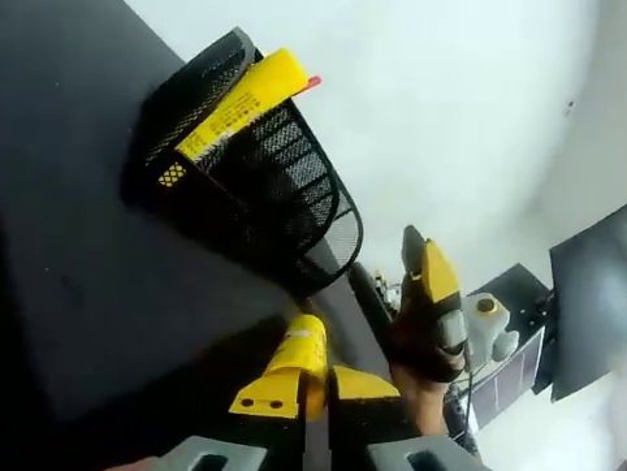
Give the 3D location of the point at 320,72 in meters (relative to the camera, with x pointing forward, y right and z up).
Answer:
(0.503, 0.014, 0.341)

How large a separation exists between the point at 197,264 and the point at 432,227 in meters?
1.315

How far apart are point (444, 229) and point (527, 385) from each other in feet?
3.152

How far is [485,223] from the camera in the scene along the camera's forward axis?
1590mm

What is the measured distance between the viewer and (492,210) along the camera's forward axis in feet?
4.762

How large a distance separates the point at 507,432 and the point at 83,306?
2.181 metres

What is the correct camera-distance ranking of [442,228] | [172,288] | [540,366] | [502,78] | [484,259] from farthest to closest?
[484,259] > [442,228] > [502,78] > [540,366] > [172,288]

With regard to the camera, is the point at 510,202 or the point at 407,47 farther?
the point at 510,202

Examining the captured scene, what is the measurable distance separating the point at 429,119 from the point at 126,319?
2.767 ft

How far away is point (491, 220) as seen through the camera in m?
1.593

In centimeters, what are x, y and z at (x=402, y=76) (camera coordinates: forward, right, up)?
(56.9, 21.5, 39.2)

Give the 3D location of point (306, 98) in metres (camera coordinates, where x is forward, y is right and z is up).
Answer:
(0.547, -0.016, 0.298)

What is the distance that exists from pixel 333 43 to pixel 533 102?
967 mm

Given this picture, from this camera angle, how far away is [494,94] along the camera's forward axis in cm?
69.8

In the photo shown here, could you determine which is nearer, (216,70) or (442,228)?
(216,70)

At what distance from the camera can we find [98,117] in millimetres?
117

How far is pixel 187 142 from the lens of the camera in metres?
0.141

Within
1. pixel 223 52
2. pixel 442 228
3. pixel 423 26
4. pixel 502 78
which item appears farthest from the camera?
pixel 442 228

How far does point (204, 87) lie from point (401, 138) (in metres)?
0.714

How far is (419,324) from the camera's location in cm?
25.5

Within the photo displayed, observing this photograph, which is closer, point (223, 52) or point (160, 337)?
point (160, 337)

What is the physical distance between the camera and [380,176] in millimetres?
841

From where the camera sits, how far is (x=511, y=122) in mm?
846
